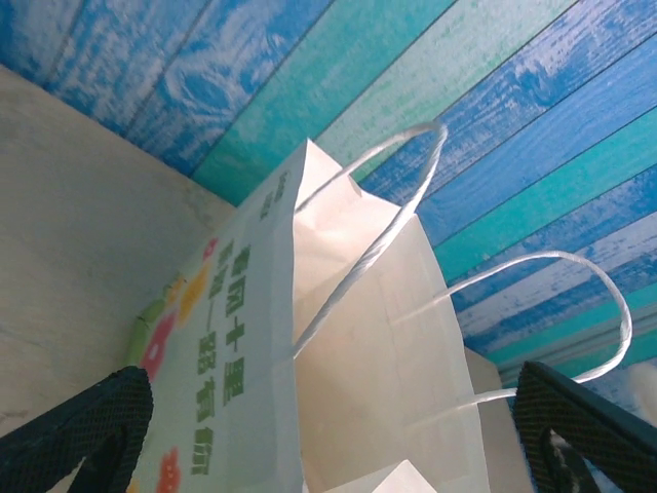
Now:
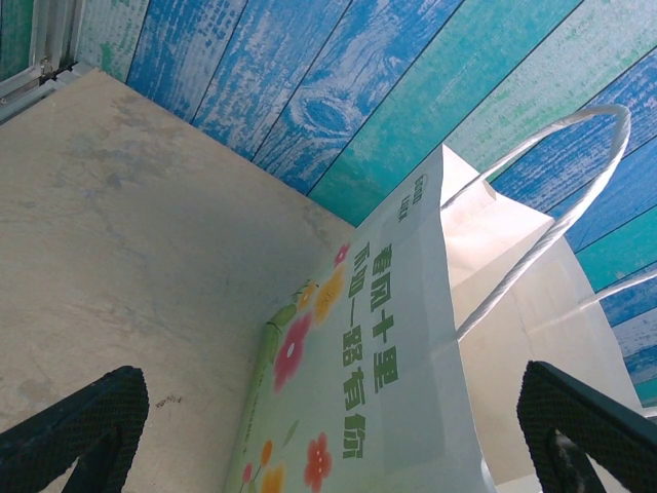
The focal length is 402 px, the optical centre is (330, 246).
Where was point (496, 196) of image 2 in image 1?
[361, 193]
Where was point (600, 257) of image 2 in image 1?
[469, 241]
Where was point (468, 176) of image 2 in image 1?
[334, 173]
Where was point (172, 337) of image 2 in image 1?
[15, 342]
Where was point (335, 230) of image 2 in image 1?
[219, 214]
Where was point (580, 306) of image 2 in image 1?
[434, 300]
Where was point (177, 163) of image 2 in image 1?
[23, 136]
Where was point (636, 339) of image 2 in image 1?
[498, 311]
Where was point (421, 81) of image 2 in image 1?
[306, 64]
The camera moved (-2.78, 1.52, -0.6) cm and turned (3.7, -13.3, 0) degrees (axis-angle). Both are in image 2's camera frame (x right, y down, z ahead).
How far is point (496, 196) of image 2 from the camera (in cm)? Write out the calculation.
Same point in image 1: (361, 193)
Lens distortion: small
Without the rotation = (361, 193) rotated by (-3.7, 13.3, 0) degrees = (458, 218)
Disparity in x = 458 - 496 = -38 px
Pixels from centre = 458 - 330 = 128 px
Depth = (focal length * move right - pixels from centre * move ahead) / disparity = (402 * (-2.78) - 128 * (-0.6)) / (-38) = (-1117.56 - (-76.8)) / (-38) = -1040.76 / (-38) = 27.4 cm
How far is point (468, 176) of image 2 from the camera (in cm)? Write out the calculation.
Same point in image 1: (334, 173)
Lens distortion: small
Without the rotation = (334, 173) rotated by (-3.7, 13.3, 0) degrees = (429, 198)
Disparity in x = 429 - 468 = -39 px
Pixels from centre = 429 - 330 = 99 px
Depth = (focal length * move right - pixels from centre * move ahead) / disparity = (402 * (-2.78) - 99 * (-0.6)) / (-39) = (-1117.56 - (-59.4)) / (-39) = -1058.16 / (-39) = 27.1 cm
